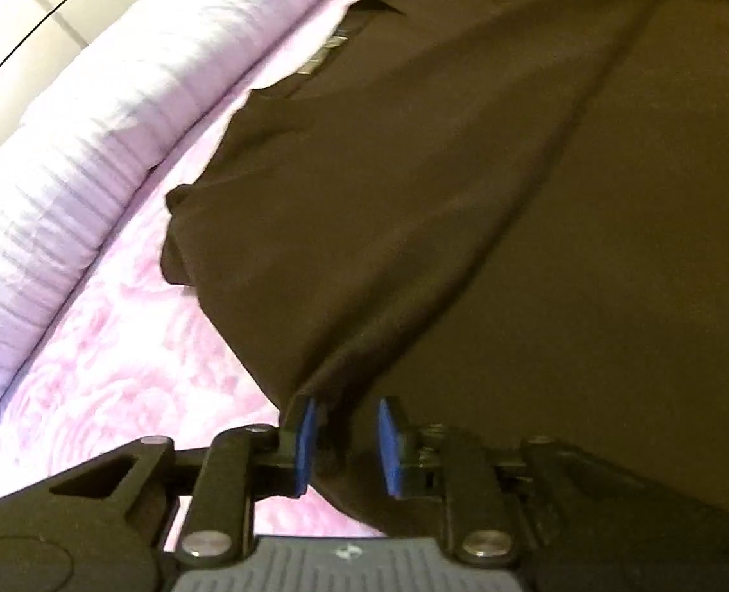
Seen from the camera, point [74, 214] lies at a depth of 38.2cm.
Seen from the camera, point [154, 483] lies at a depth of 8.0cm.
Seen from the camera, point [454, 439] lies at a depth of 10.2cm.
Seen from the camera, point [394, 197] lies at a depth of 25.2cm.
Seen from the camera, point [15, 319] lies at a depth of 36.2cm.
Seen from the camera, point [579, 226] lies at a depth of 20.5cm.
